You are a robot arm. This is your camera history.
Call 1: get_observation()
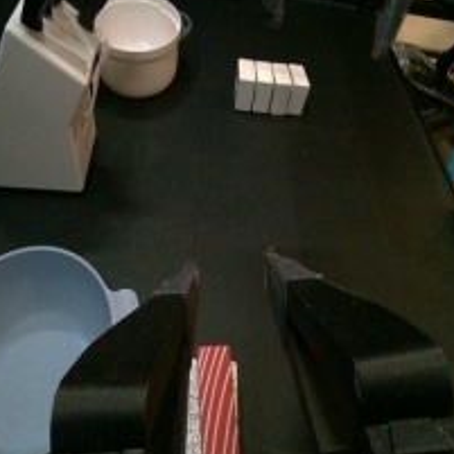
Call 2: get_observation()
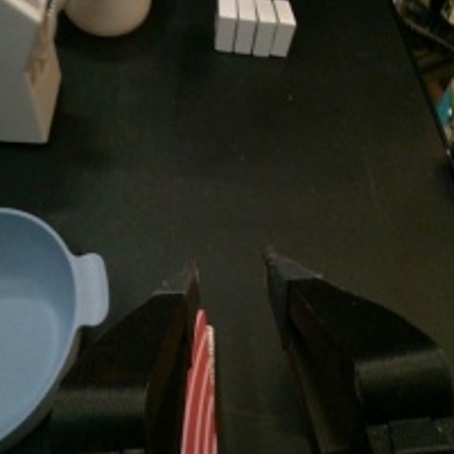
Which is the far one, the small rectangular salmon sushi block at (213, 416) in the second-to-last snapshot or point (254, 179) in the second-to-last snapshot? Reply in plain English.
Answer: Probably point (254, 179) in the second-to-last snapshot.
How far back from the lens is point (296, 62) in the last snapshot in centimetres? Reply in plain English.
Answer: The depth is 43 centimetres.
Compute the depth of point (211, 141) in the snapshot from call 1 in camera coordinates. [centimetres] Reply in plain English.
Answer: 43 centimetres.
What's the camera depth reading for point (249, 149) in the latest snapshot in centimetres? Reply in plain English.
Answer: The depth is 36 centimetres.
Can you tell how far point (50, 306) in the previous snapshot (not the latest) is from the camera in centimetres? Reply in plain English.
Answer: I'd say 29 centimetres.
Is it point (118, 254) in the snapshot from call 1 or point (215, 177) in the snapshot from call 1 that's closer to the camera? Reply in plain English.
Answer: Point (118, 254) in the snapshot from call 1 is the nearer one.
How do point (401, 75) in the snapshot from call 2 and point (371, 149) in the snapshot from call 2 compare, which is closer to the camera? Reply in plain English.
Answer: Closer: point (371, 149) in the snapshot from call 2
